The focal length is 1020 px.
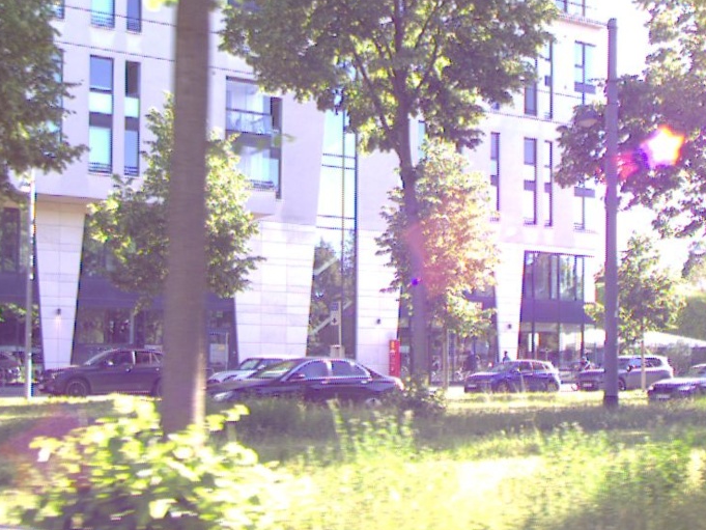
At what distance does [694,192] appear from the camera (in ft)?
85.7

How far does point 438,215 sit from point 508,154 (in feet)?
72.0

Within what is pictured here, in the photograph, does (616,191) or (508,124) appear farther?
(508,124)

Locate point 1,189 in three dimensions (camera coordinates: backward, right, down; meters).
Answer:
(-17.85, -6.21, -1.27)

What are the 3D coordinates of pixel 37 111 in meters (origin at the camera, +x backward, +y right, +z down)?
(-16.77, -5.21, -2.42)

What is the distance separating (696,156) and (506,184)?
31.2 metres

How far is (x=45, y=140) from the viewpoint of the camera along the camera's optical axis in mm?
17755

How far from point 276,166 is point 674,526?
4163 centimetres

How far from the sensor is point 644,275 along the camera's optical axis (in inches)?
1576

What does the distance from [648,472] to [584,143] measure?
19.0m

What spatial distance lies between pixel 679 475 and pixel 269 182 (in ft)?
124

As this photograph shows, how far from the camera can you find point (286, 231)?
156ft

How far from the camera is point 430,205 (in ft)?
115

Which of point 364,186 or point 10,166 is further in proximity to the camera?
point 364,186

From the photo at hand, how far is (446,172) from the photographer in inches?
1419

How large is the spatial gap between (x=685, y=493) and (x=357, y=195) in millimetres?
43042

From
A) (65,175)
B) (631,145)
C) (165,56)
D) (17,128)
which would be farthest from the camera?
(65,175)

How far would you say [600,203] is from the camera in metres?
23.4

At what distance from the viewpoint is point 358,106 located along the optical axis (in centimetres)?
2207

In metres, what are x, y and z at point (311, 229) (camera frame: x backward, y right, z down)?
(-48.44, -2.03, -1.57)

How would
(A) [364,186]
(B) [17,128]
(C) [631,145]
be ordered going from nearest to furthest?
(B) [17,128] → (C) [631,145] → (A) [364,186]

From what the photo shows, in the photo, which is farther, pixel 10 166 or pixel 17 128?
pixel 10 166

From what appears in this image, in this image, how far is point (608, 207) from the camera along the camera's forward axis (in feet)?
76.6
